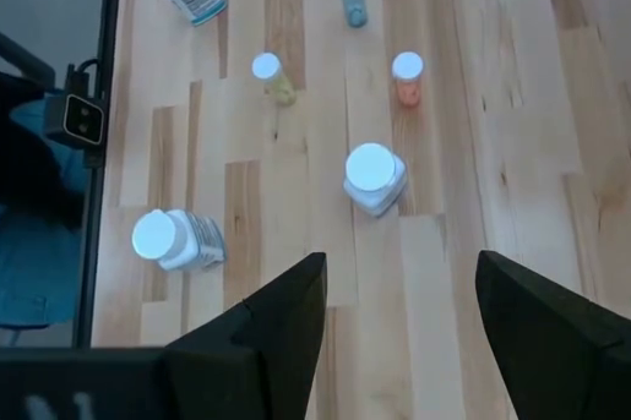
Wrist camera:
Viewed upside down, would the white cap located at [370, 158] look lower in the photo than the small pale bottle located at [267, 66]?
No.
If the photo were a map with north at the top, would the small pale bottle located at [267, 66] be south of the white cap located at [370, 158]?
No.
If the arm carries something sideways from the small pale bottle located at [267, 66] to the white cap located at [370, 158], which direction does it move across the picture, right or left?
Right.
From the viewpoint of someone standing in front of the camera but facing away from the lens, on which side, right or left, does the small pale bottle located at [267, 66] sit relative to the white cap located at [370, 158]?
Left.
